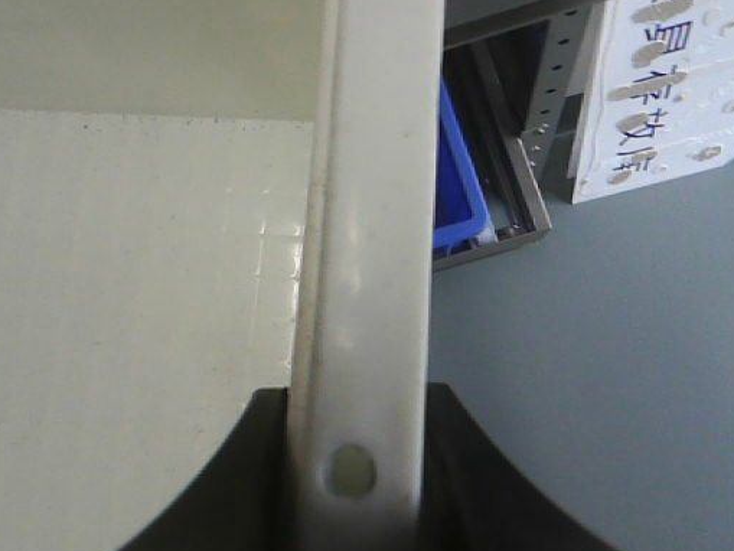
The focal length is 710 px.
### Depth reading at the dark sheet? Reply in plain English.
I can't see the dark sheet here.

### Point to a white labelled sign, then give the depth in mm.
(x=697, y=55), 796 mm

